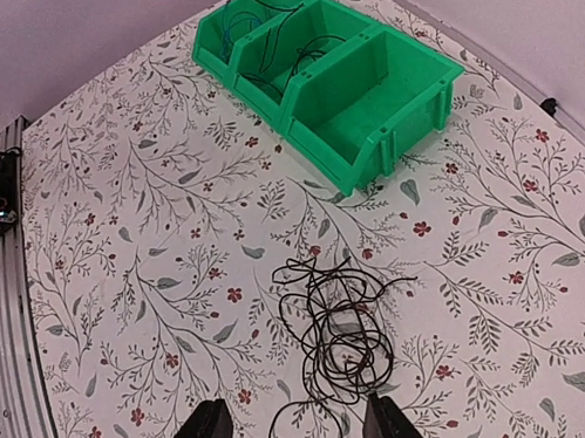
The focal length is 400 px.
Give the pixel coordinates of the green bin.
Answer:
[416,97]

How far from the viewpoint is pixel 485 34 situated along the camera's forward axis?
48.2 centimetres

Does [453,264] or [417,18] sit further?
[417,18]

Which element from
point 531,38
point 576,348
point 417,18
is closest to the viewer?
point 576,348

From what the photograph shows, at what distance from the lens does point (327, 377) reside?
13.39 inches

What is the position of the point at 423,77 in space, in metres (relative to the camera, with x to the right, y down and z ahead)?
(0.153, -0.163, 0.428)

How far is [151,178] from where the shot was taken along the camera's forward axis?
0.51m

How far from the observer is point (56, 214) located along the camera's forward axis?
20.86 inches

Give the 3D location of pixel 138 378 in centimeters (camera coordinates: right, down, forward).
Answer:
(-16.2, 17.0, 38.0)

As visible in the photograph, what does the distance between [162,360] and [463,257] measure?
1.053ft

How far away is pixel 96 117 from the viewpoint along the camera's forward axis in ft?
2.03

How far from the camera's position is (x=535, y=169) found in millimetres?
382

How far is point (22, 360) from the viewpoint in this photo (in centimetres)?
42.4

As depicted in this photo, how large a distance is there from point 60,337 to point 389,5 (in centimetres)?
68.5

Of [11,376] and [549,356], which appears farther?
[11,376]

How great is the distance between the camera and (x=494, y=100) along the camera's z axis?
17.24 inches

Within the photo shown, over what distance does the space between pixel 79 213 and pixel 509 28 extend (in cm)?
64.5

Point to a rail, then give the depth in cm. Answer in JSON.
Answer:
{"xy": [11, 320], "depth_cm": 46.0}

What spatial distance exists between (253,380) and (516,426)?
24.4cm
